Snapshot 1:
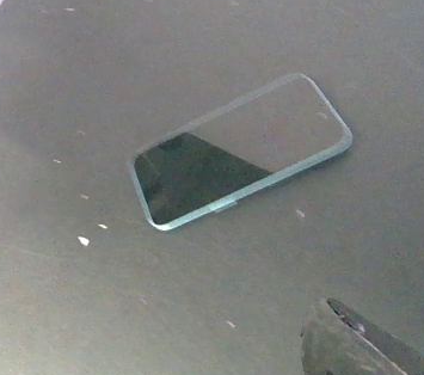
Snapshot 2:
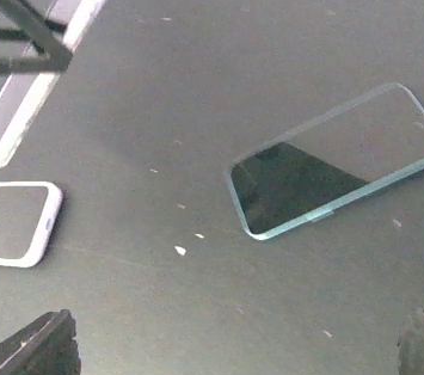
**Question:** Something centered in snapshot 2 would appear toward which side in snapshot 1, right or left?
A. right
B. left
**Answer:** B.

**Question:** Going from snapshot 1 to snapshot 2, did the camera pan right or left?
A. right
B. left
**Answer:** B.

